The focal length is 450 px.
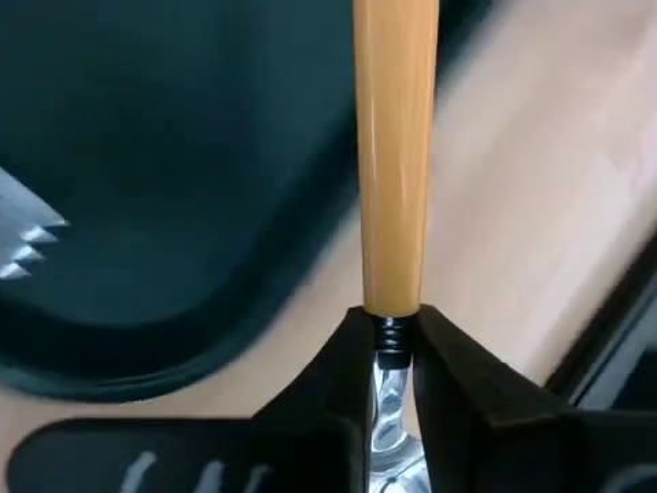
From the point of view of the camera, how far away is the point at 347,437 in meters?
0.03

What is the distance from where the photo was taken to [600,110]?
24.0cm

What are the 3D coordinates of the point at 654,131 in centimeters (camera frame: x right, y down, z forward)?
(20.1, -7.1, 26.4)

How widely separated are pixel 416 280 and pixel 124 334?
129mm

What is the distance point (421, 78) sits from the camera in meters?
0.08

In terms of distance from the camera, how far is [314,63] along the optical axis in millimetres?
170

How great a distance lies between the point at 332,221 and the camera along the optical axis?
0.19m

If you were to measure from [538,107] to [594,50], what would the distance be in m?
0.04

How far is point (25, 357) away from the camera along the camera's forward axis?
0.16 meters

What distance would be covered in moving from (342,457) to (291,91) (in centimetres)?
15.6

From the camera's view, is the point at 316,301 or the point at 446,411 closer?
the point at 446,411

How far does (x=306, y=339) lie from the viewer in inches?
8.20

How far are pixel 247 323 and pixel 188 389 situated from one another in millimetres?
38

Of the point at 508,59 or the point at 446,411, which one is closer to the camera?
the point at 446,411

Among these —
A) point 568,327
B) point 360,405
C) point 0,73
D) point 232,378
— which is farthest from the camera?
point 568,327

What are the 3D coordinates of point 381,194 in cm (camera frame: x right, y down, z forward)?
(1.0, -1.0, 8.6)

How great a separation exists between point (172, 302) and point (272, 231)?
4.9cm

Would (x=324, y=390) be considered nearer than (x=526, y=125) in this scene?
Yes

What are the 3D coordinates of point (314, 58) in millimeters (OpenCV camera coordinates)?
(-5, -72, 170)

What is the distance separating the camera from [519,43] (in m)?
0.21

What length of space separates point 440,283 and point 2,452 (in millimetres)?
202

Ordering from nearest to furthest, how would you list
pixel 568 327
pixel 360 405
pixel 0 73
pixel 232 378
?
pixel 360 405 → pixel 0 73 → pixel 232 378 → pixel 568 327

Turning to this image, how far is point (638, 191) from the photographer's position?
27.5cm
